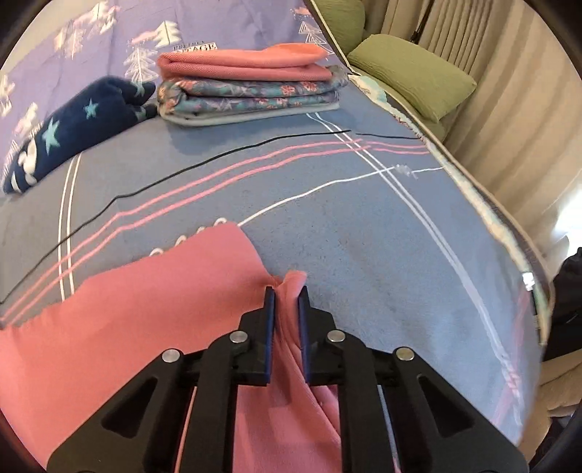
[request] The surface at (x=453, y=287) from the blue striped blanket seen at (x=363, y=226), distance?
A. 184 millimetres
B. 98 millimetres
[reply] B. 98 millimetres
[request] depth from camera for the surface at (x=453, y=287)
A. 504 millimetres
B. 81 millimetres
C. 274 millimetres
D. 149 millimetres
[reply] D. 149 millimetres
[request] Checking: how far is the green cushion seen at (x=411, y=76) from the pink garment seen at (x=152, y=312)?
A. 436 millimetres
B. 950 millimetres
[reply] B. 950 millimetres
[request] Distance of the surface at (x=263, y=352) relative to the surface at (x=326, y=291)?
A. 97 millimetres
B. 47 millimetres
C. 140 millimetres
D. 68 millimetres
[reply] D. 68 millimetres
[request] I'm checking: the pink garment seen at (x=152, y=312) further than 150 millimetres from the camera?
A. Yes
B. No
[reply] B. No
[request] Quick check: how far is the surface at (x=394, y=285) from the surface at (x=127, y=297)?
A. 68 millimetres
B. 108 millimetres
C. 171 millimetres
[reply] C. 171 millimetres
[request] Judging by depth only, is the green cushion seen at (x=411, y=76) nearer to the viewer than the surface at (x=394, y=285)?
A. Yes
B. No
[reply] B. No
